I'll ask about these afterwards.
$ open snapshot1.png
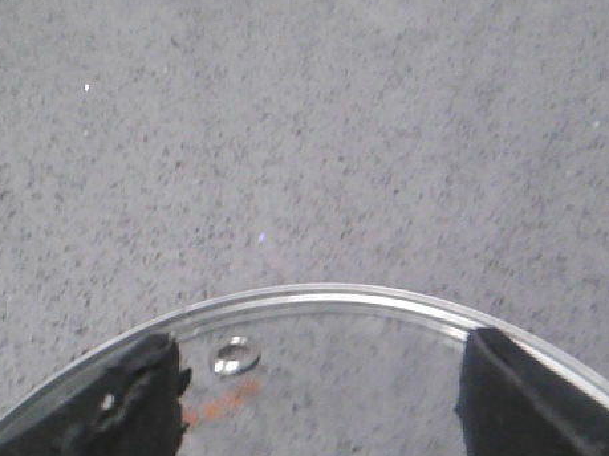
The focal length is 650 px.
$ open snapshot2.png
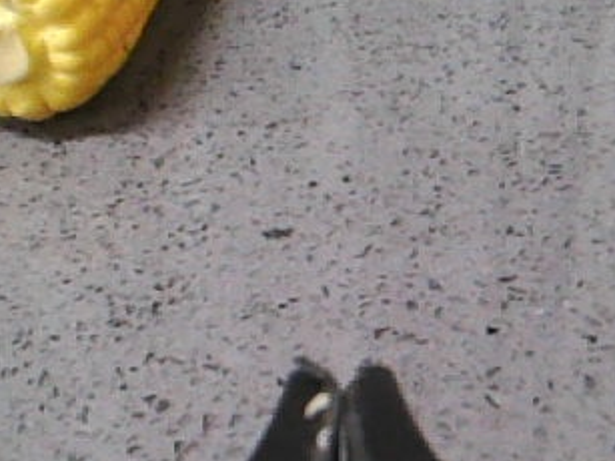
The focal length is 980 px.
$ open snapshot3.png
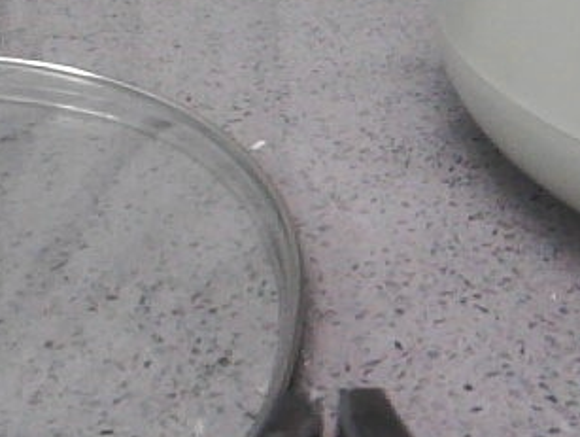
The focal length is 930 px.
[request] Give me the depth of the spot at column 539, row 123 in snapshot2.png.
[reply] 9.0 inches
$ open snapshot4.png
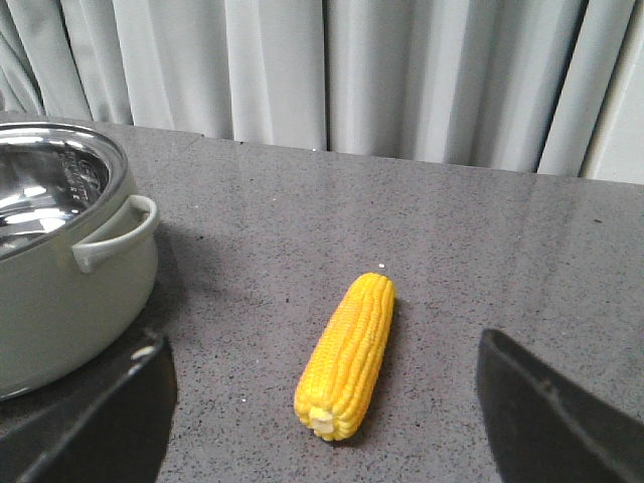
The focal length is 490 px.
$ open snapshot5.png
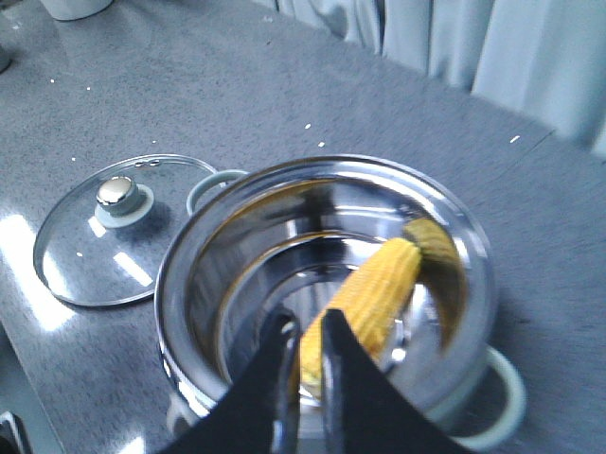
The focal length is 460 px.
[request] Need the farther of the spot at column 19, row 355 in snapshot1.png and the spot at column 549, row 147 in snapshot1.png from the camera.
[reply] the spot at column 549, row 147 in snapshot1.png
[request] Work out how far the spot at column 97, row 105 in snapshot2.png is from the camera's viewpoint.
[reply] 9.7 inches
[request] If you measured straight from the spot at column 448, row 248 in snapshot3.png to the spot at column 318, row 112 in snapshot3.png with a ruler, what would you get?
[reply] 3.2 inches
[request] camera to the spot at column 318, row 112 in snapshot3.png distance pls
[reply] 11.7 inches
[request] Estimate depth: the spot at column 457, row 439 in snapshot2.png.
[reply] 6.4 inches
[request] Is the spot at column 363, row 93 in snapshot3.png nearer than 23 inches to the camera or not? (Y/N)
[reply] Y
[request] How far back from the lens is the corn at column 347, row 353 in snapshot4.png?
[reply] 13.9 inches
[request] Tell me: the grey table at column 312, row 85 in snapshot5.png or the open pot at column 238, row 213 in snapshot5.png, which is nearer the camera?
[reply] the open pot
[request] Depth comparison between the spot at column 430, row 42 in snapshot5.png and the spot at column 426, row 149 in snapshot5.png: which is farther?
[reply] the spot at column 430, row 42 in snapshot5.png
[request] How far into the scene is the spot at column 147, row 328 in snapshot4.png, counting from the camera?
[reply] 17.5 inches
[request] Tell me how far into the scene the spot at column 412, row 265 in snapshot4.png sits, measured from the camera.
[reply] 20.2 inches
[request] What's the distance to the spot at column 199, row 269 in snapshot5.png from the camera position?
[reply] 14.2 inches
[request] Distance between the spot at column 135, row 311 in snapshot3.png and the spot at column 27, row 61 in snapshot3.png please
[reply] 5.7 inches
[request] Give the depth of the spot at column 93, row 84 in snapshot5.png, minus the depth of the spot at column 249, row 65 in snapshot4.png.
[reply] 5.0 inches
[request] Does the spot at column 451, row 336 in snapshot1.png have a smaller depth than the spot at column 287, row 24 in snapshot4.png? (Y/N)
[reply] Y
